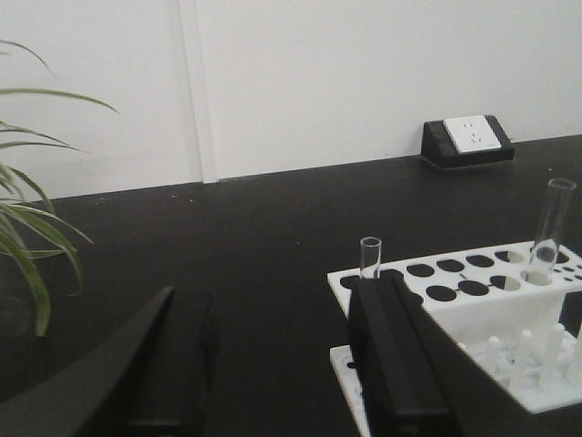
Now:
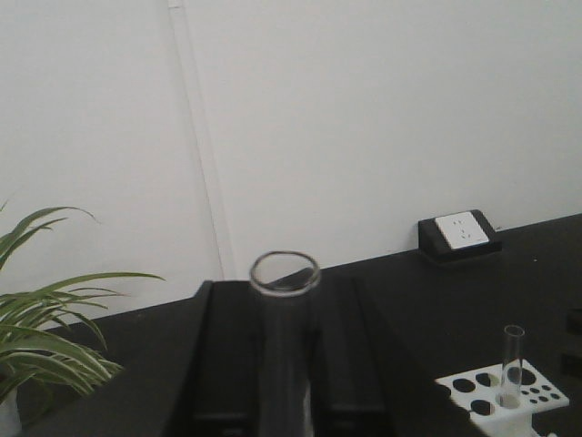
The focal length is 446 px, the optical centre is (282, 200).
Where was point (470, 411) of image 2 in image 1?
[489, 286]
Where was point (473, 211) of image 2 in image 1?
[486, 116]
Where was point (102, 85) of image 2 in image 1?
out of view
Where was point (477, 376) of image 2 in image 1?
[497, 253]
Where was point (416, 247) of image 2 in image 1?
[417, 152]
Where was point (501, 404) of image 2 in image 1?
[527, 280]
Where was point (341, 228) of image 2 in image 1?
[337, 122]
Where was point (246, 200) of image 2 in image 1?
[232, 76]
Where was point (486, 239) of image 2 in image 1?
[499, 145]
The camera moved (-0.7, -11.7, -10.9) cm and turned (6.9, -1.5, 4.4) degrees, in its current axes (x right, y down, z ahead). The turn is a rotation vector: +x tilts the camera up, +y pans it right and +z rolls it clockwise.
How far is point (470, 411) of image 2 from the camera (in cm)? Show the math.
Same point in image 1: (489, 286)
Lens distortion: small
With the camera's turn undone = (489, 286) rotated by (-6.9, 1.5, -4.4) degrees = (518, 327)
Disparity in y = 327 - 411 = -84 px
Pixels from centre = 327 - 200 = 127 px
Depth = (focal length × move down - pixels from centre × move ahead) / disparity = (446 × (-11.7) - 127 × (-10.9)) / (-84) = (-5218.2 - (-1384.3)) / (-84) = -3833.9 / (-84) = 45.6 cm
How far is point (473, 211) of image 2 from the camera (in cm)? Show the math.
Same point in image 1: (486, 116)
Lens distortion: small
With the camera's turn undone = (486, 116) rotated by (-6.9, 1.5, -4.4) degrees = (492, 154)
Disparity in y = 154 - 211 = -57 px
Pixels from centre = 154 - 200 = -46 px
Depth = (focal length × move down - pixels from centre × move ahead) / disparity = (446 × (-11.7) - (-46) × (-10.9)) / (-57) = (-5218.2 - 501.4) / (-57) = -5719.6 / (-57) = 100.3 cm
